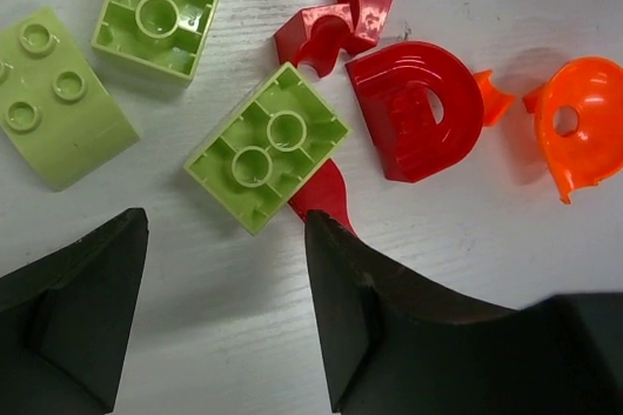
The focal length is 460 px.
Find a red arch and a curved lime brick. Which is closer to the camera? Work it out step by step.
Red arch: at (417, 111), depth ≈ 16.0 cm
Curved lime brick: at (48, 98), depth ≈ 13.5 cm
Depths: 13.5 < 16.0
Closer: curved lime brick
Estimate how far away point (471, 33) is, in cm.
18.3
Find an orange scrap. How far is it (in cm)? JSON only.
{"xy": [495, 98], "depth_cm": 18.1}
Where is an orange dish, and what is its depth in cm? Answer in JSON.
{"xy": [576, 127], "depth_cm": 18.7}
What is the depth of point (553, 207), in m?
0.19
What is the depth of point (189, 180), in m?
0.16
